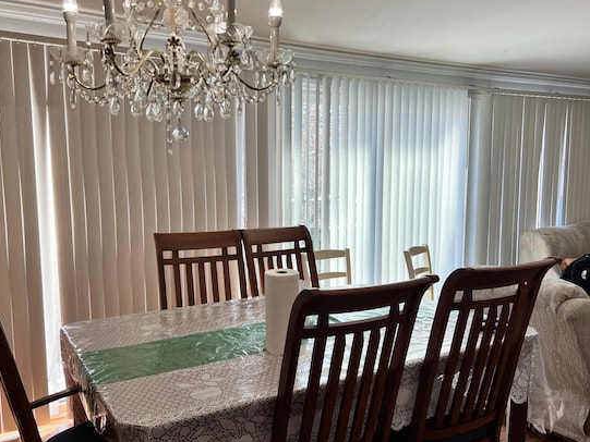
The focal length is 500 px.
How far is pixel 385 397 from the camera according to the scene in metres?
1.54

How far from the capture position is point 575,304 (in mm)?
2267

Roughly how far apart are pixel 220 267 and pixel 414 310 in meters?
1.92

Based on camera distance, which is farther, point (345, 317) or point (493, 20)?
point (493, 20)

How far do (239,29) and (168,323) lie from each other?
1.17 m

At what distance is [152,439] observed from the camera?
3.96ft

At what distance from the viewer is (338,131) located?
364 cm

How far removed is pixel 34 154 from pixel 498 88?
12.4 ft

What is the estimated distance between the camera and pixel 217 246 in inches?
99.1

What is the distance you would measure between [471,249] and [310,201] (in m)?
1.70

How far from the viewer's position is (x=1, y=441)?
2.59 meters

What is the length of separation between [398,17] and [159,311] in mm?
1970

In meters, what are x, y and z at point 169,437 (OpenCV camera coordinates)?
(-0.31, 0.54, 1.23)

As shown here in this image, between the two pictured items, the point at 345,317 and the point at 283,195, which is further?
the point at 283,195

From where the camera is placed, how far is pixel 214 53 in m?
1.76

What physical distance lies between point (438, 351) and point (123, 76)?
138 centimetres

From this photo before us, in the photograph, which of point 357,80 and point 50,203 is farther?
point 357,80

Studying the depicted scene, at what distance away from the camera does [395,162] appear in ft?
12.9

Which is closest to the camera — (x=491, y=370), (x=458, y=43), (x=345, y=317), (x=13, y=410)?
(x=13, y=410)

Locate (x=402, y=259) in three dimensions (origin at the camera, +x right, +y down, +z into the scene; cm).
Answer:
(85, 31, 400)

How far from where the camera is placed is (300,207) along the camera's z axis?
3551mm

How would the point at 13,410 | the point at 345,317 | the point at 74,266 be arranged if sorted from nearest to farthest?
the point at 13,410
the point at 345,317
the point at 74,266

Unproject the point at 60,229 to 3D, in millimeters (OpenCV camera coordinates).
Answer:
(-1254, 44, 2654)
